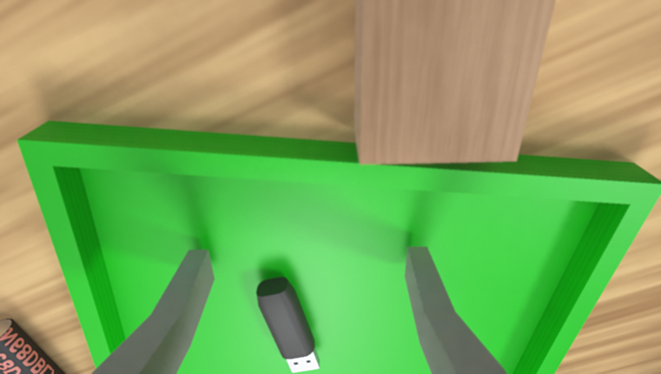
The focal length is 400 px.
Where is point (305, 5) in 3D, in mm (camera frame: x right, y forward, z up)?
(-6, 104, 48)

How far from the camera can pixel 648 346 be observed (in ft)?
0.578

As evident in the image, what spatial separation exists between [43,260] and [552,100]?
18.3 cm

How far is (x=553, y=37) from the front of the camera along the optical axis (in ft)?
0.358

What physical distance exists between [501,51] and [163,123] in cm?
9.5

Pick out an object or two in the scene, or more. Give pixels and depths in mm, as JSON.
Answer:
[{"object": "battery", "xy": [22, 352], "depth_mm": 160}, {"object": "block", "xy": [445, 78], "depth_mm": 91}, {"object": "tray", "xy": [330, 241], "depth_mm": 141}, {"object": "plug", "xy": [288, 323], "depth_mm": 147}]

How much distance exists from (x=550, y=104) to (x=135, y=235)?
14.1 centimetres

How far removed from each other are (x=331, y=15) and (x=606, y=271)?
0.122 m

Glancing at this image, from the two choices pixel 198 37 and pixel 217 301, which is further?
pixel 217 301

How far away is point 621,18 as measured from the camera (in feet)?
0.350

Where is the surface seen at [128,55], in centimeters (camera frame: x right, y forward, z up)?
(-5.6, 11.0, 3.6)

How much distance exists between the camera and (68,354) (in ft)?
0.573

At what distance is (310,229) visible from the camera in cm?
13.8

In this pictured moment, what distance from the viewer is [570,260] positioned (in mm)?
145

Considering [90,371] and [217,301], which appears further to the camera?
[90,371]

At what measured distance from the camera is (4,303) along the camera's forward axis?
159mm

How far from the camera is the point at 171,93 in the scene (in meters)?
0.116

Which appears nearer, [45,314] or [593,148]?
[593,148]
